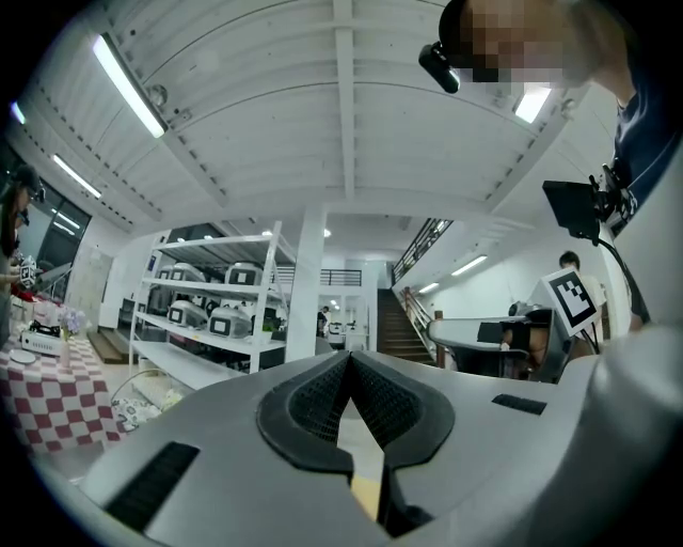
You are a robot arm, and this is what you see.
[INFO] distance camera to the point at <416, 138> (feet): 4
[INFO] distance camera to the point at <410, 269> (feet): 16
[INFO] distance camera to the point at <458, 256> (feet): 12
